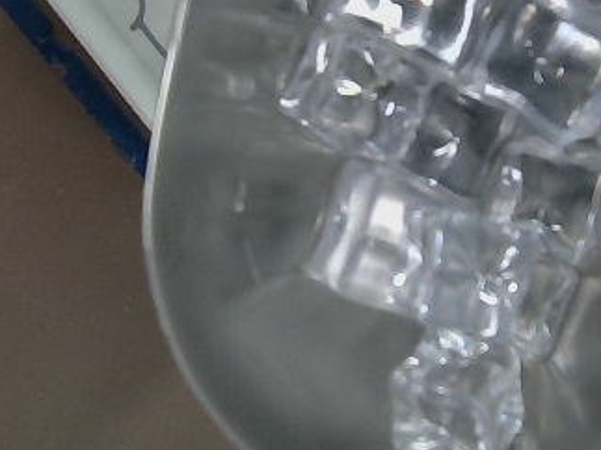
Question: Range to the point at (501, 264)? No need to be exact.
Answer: 15 cm

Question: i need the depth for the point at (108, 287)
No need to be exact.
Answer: 31 cm

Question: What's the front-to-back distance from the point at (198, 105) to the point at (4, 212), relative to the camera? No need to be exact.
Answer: 16 cm

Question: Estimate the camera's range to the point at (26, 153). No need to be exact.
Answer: 31 cm

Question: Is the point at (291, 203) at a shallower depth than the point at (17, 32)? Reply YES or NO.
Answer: YES

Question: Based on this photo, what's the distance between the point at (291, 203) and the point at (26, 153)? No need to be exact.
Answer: 18 cm

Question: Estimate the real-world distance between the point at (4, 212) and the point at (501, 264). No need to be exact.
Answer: 21 cm

